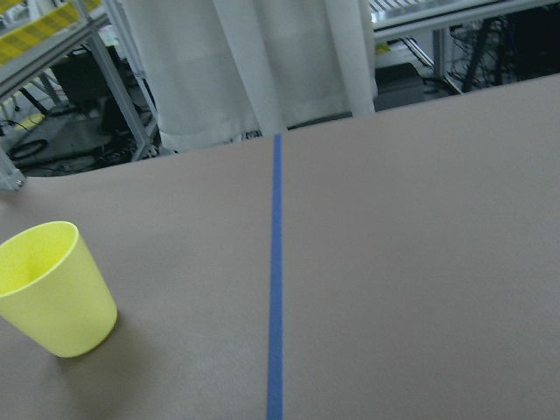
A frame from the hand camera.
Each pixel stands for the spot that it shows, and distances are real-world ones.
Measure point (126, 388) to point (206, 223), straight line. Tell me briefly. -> approx 0.198 m
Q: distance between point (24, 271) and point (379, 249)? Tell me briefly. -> Best guess: 0.292 m.
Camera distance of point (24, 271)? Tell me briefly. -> About 0.320 m from the camera.
